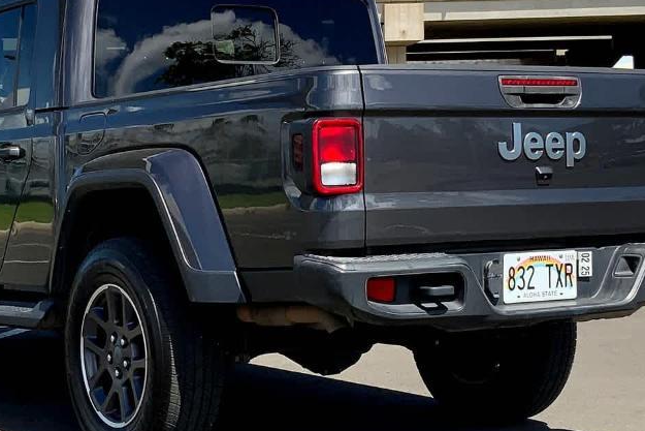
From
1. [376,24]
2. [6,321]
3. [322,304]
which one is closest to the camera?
[322,304]

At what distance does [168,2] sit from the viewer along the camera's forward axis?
6353 mm

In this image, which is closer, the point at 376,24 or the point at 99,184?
the point at 99,184

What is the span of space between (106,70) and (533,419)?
2.58 m

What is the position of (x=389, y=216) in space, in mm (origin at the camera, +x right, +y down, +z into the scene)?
(231, 4, 4745)

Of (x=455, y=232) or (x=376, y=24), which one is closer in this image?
(x=455, y=232)

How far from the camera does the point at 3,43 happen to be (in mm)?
6539

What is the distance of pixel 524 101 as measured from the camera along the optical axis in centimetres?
508

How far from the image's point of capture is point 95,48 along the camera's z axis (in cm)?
605

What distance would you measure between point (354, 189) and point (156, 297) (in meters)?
0.97

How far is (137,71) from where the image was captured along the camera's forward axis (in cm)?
614

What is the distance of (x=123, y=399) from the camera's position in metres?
5.42

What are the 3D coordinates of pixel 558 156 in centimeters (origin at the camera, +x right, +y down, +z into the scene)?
(88, -22, 516)

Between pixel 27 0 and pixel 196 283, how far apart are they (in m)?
2.10

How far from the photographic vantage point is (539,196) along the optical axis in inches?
200

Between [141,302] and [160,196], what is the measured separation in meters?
0.44

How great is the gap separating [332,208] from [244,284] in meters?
0.51

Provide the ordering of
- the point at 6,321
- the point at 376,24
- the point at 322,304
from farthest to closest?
the point at 376,24
the point at 6,321
the point at 322,304

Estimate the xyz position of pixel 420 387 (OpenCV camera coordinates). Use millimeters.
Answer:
(530, 927, 7427)

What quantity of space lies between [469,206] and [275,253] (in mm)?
719

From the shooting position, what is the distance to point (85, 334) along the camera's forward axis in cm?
562

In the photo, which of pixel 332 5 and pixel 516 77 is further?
pixel 332 5

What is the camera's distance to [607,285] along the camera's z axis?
204 inches
